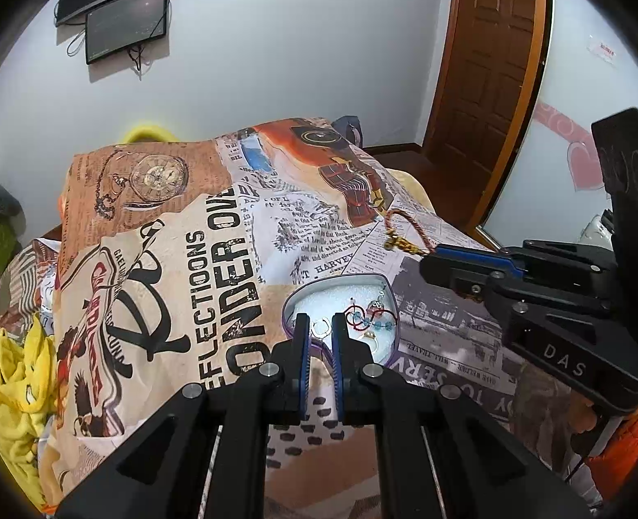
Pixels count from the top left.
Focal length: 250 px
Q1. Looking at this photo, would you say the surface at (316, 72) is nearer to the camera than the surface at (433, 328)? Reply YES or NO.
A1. NO.

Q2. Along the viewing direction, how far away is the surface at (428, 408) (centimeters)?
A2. I'd say 6.1 centimetres.

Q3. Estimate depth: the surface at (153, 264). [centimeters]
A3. Around 23.1 centimetres.

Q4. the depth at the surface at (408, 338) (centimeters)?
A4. 21.2 centimetres, roughly.

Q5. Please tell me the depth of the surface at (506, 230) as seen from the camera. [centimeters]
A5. About 99.3 centimetres.

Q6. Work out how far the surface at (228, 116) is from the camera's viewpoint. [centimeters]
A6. The surface at (228, 116) sits about 109.0 centimetres away.

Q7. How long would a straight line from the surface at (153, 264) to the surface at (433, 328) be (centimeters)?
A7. Around 29.4 centimetres.

